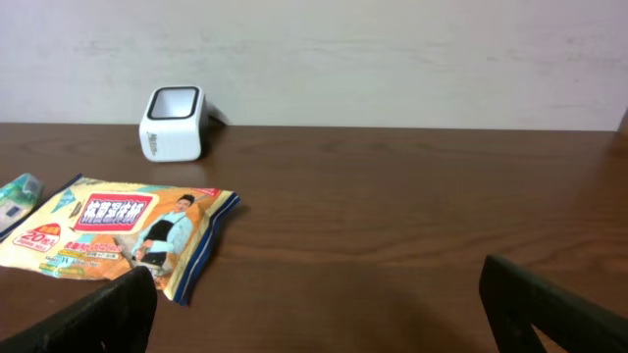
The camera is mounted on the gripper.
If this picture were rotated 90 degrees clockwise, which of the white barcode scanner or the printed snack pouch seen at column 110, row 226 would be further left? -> the printed snack pouch
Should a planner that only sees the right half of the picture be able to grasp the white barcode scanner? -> no
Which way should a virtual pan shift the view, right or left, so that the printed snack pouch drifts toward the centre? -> left
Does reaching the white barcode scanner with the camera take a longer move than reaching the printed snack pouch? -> yes
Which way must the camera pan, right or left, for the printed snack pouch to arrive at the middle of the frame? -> left
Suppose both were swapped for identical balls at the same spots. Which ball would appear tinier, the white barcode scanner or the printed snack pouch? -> the white barcode scanner
